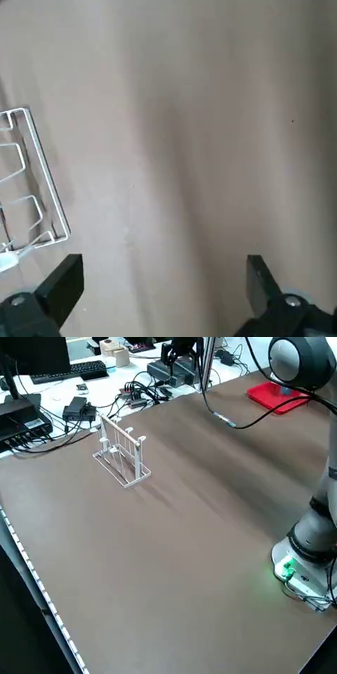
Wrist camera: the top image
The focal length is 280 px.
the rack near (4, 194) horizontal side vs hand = left
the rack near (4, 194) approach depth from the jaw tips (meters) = 0.30
